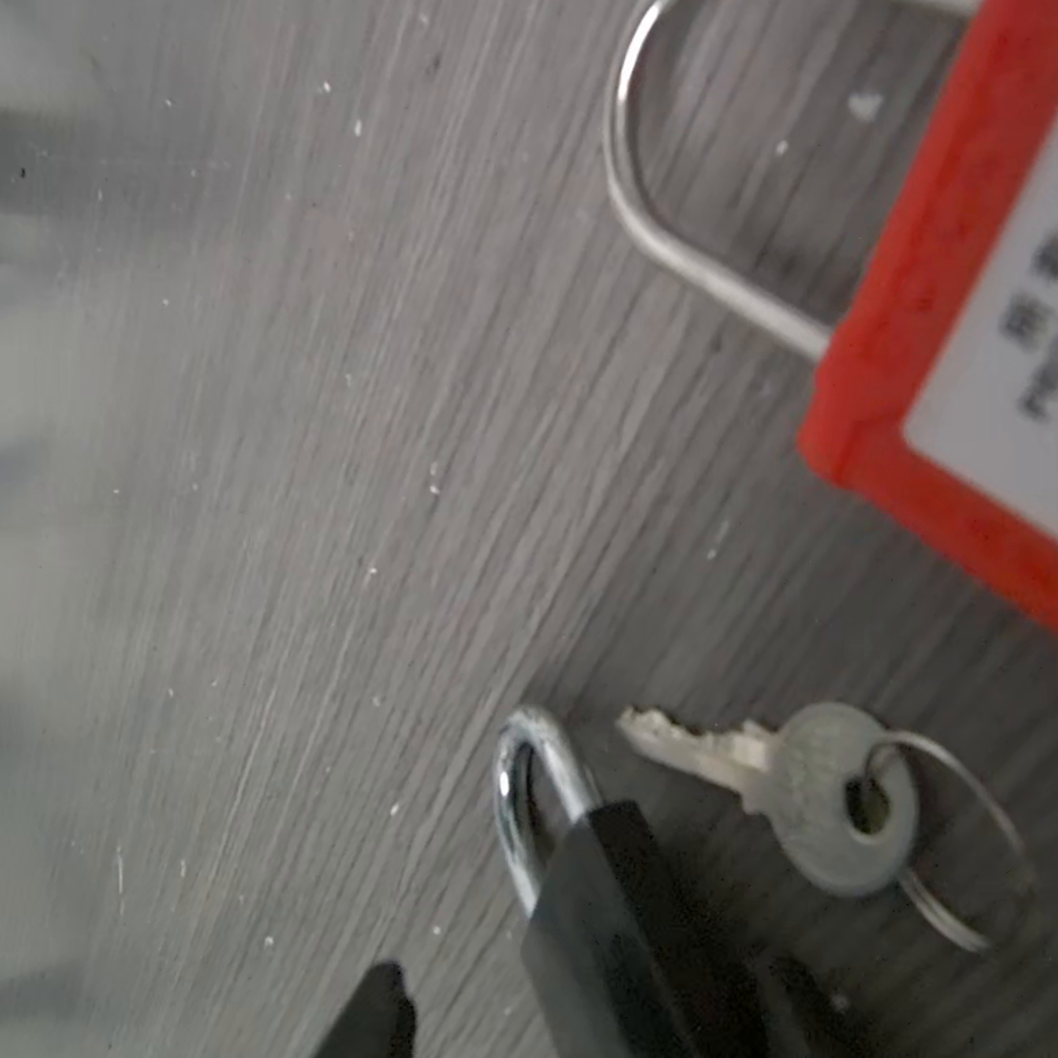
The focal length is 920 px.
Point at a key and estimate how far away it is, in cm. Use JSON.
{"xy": [844, 807], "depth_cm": 8.8}
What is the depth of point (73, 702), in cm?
31.4
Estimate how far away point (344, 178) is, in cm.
16.0
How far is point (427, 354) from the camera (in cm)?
14.2
